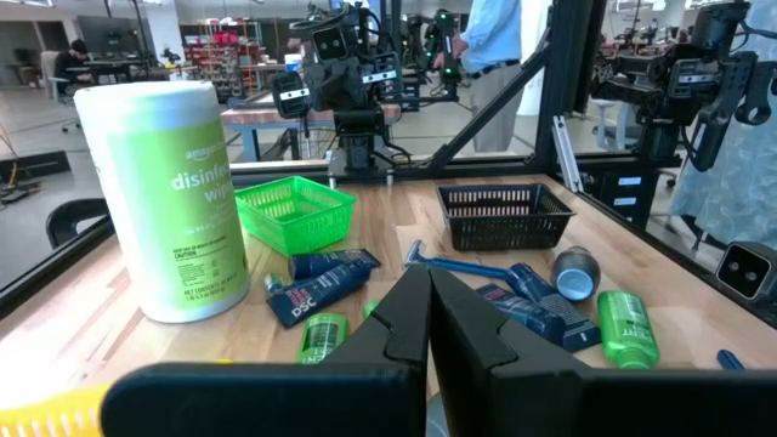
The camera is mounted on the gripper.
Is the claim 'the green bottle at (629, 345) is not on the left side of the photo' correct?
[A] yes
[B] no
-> A
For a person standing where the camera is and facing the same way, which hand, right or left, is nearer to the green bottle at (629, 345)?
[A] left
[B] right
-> B
